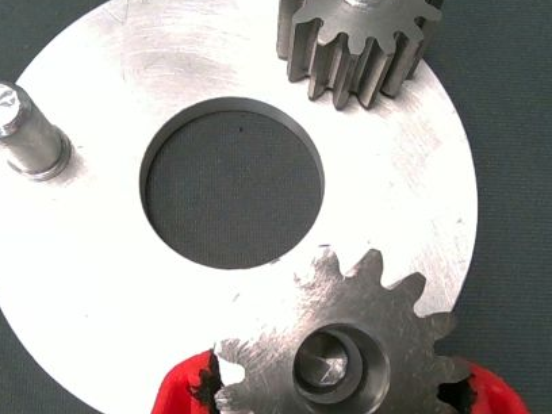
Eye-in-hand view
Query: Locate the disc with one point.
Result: [98, 283]
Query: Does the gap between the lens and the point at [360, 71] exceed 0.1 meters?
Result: Yep.
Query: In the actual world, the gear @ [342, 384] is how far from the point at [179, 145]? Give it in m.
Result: 0.090 meters.
